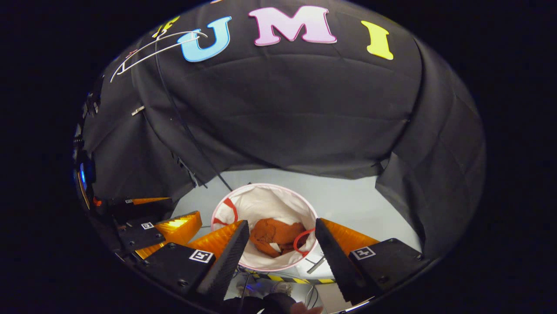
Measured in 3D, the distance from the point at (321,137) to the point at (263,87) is 46.0 centimetres.
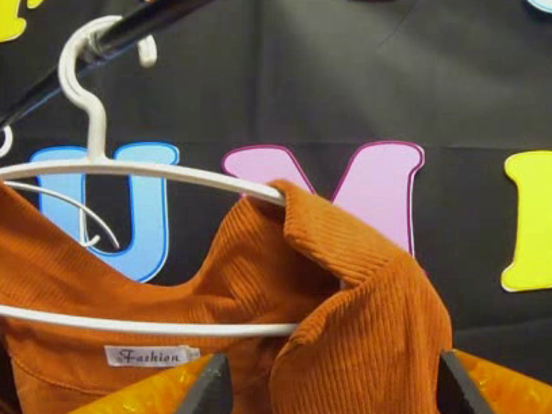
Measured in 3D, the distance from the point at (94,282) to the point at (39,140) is 64.1 centimetres.
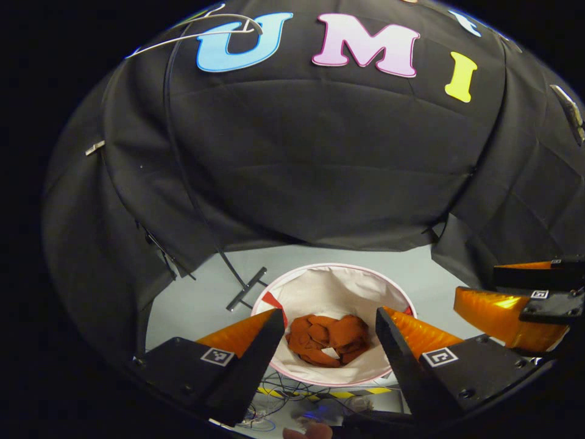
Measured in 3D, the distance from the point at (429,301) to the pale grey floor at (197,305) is 111.1 centimetres.
